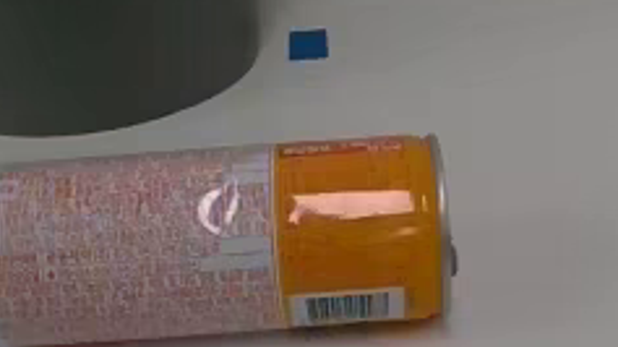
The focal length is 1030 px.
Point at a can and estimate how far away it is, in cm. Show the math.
Location: (165, 243)
Edge pixels: (195, 149), (209, 331)
Size in the image = sqrt((209 - 195)^2 + (331 - 149)^2) = 183 px
Physical size: about 5.0 cm
Distance from the camera = focal length * physical size / size in the image = 1030 * 5.0 / 183 = 28.1 cm
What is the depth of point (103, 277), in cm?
27.1
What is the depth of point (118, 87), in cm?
41.8
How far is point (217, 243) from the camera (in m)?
0.271
